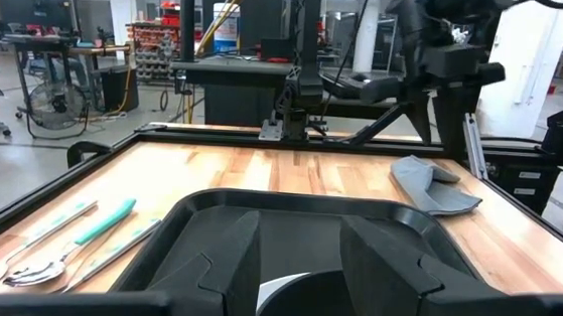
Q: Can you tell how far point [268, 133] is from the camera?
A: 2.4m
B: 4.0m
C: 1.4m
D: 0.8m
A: D
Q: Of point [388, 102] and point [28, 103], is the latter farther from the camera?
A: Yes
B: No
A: A
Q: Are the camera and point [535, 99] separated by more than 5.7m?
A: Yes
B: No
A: B
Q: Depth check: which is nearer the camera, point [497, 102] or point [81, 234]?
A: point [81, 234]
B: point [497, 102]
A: A
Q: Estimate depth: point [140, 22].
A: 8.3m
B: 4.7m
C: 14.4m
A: B
